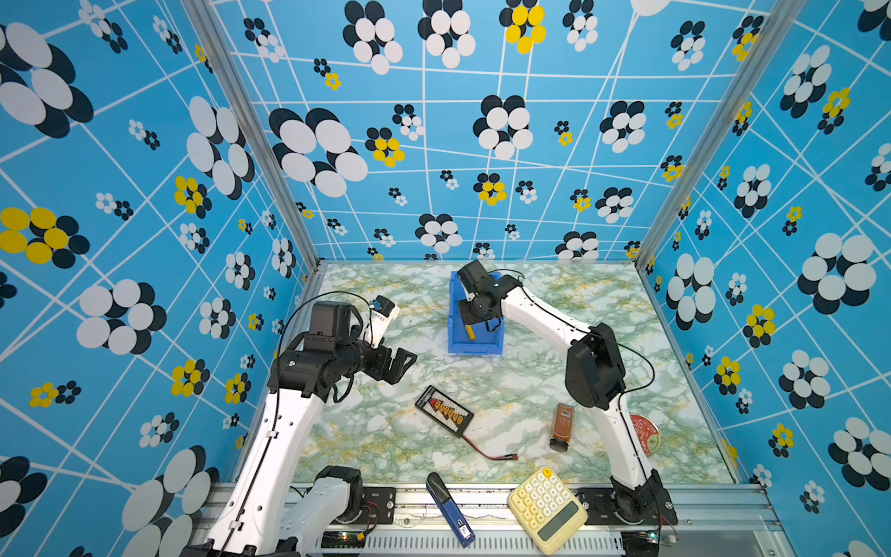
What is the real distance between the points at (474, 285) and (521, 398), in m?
0.357
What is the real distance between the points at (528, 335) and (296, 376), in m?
0.713
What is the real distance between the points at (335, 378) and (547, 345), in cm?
67.7
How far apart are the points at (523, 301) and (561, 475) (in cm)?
43.5
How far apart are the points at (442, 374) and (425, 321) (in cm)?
18.7
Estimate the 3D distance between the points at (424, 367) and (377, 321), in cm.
37.2
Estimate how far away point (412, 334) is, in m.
1.040
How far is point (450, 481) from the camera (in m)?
0.787
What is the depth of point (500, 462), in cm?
81.1
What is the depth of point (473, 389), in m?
0.928
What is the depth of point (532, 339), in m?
1.029
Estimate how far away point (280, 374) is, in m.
0.474
